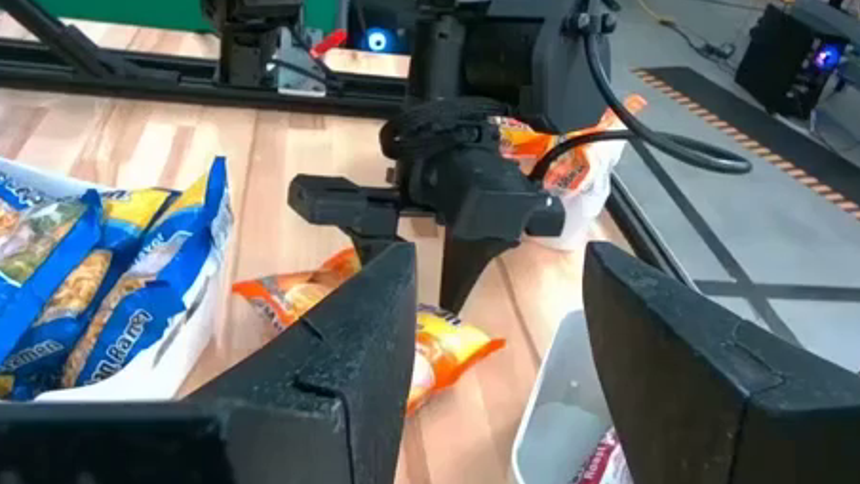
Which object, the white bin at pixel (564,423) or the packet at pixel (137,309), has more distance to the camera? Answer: Comparing the packet at pixel (137,309) and the white bin at pixel (564,423), the more distant object is the white bin.
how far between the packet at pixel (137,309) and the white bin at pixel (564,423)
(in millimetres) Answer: The real-world distance between the packet at pixel (137,309) and the white bin at pixel (564,423) is approximately 264 millimetres.
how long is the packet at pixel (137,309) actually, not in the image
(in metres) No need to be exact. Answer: Measured along its longest side, the packet at pixel (137,309) is about 0.11 metres.
